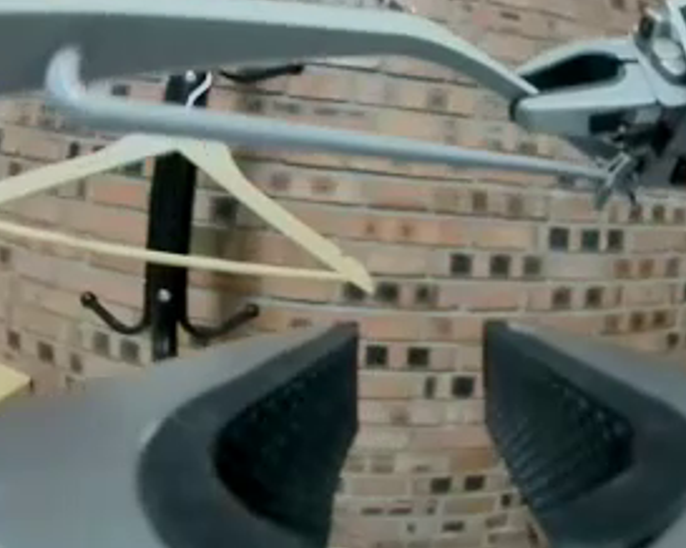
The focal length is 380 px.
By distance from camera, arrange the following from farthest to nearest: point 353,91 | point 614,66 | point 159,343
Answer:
point 353,91, point 159,343, point 614,66

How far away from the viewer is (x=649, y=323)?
69.8 cm

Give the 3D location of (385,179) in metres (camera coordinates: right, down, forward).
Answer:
(0.073, -0.162, 0.643)

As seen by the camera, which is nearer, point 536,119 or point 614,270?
point 536,119

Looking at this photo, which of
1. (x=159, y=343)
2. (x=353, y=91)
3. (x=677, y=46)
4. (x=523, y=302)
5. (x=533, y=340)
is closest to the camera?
(x=533, y=340)

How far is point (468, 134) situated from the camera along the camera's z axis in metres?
0.617

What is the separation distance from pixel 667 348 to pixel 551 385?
0.935m

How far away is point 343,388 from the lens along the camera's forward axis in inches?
4.69

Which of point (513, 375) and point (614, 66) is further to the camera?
point (614, 66)

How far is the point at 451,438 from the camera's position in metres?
0.760

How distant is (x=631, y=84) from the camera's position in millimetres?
188

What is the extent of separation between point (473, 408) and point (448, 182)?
0.450m

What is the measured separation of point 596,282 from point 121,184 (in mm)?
942

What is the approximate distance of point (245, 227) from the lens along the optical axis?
0.672 m

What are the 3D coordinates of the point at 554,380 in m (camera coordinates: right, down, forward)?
(0.050, 0.029, 0.087)

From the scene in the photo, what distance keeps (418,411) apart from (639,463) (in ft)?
2.405

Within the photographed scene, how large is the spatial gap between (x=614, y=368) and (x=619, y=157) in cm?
23.4

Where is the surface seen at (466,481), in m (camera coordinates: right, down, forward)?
(0.241, 0.454, 0.785)

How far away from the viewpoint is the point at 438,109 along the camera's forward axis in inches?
23.97

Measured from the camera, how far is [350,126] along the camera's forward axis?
623 mm

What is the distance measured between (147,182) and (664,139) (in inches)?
29.96

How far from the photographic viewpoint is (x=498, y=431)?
4.75 inches

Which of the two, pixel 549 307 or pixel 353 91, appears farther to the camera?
pixel 549 307
